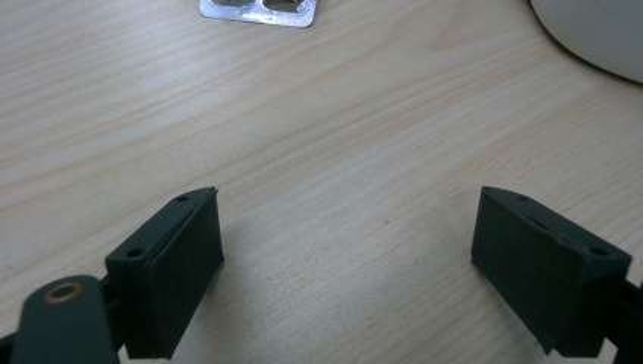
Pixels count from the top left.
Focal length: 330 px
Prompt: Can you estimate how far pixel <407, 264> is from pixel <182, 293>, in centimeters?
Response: about 6.5 cm

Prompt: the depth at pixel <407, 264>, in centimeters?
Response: about 10.3 cm

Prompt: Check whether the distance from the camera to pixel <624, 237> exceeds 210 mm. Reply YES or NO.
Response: NO

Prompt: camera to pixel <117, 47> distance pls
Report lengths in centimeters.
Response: about 14.9 cm

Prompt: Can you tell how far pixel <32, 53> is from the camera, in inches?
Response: about 5.8 in

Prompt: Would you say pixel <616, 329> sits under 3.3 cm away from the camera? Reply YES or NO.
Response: NO

